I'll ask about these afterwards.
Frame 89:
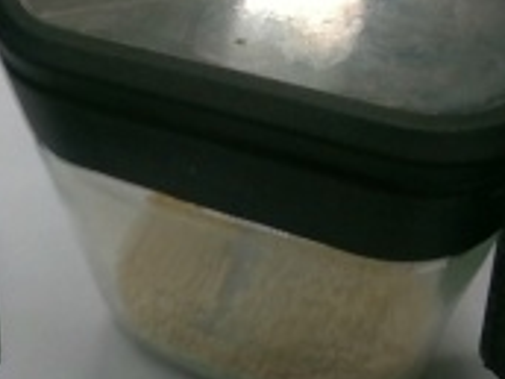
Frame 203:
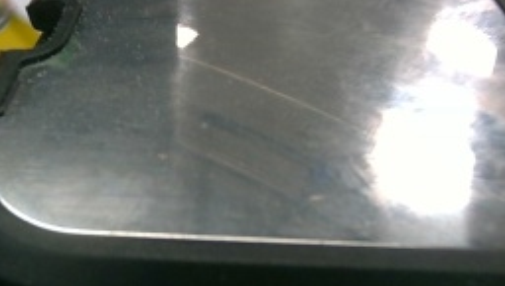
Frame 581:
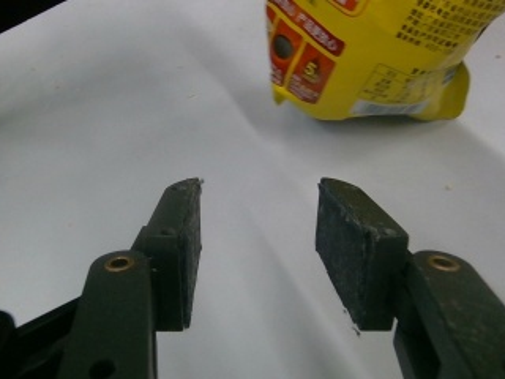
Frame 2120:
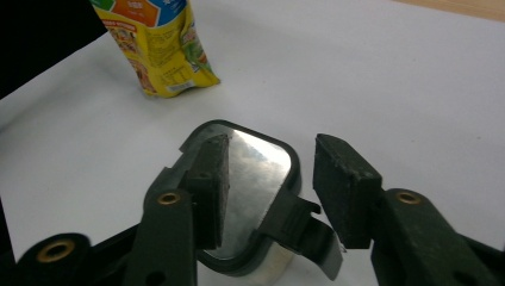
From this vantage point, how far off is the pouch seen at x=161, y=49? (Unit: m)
0.252
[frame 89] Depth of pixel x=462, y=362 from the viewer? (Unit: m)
0.140
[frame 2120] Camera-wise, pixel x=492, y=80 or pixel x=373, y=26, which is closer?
pixel x=492, y=80
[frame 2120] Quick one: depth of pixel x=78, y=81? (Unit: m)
0.400
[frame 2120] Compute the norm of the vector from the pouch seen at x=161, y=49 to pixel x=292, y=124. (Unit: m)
0.148
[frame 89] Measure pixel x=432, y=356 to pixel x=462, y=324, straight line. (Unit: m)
0.011
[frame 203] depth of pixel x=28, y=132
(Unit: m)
0.068
